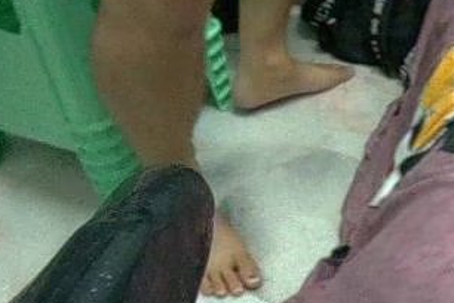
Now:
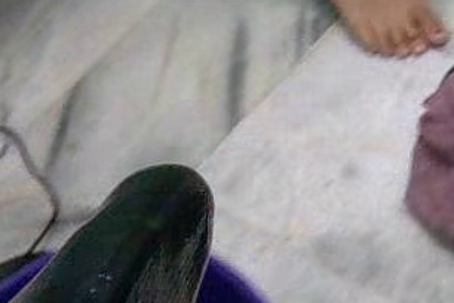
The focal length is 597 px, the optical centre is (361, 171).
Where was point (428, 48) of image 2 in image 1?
[244, 290]
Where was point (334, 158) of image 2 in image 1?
out of view
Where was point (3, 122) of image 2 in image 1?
out of view
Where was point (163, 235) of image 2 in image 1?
on the gripper
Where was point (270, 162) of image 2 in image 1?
out of view
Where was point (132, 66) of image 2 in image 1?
out of view
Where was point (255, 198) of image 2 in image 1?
out of view
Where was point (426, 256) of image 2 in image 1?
out of view
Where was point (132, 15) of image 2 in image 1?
out of view
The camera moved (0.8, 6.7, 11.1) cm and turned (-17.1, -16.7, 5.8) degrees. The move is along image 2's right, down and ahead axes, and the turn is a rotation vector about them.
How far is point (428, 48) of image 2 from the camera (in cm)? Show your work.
Match in image 1: (244, 290)
Lens distortion: small
Corrected for the turn = (244, 290) rotated by (17.1, 16.7, -5.8) degrees = (424, 111)
Parallax in y = 111 - 48 = 63 px
Pixels from centre = 111 - 171 = -60 px
Depth = (focal length * move down - pixels from centre * move ahead) / parallax = (597 * 6.7 - (-60) * 11.1) / 63 = (3999.9 - (-666)) / 63 = 4665.9 / 63 = 74.1 cm
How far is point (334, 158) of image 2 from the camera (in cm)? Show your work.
Match in image 1: out of view, so can't triangulate
Depth by eye ≈ 70.3 cm
